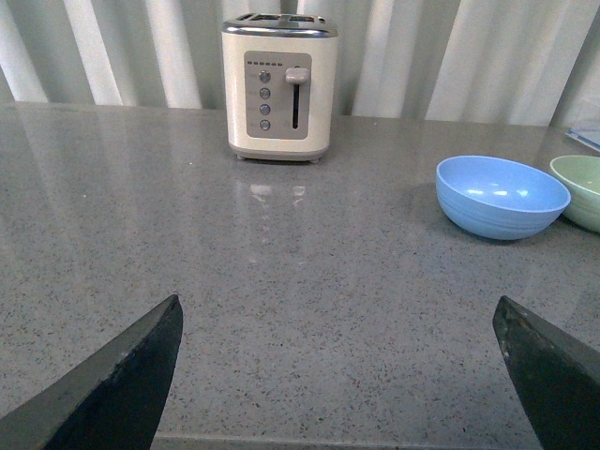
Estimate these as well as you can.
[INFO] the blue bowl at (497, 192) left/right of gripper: Right
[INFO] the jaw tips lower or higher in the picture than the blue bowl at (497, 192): Lower
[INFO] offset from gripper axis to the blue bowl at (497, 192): 225 millimetres to the right, 112 millimetres down
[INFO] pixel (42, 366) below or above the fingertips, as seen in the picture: Below
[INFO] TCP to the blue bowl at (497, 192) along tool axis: 326 millimetres
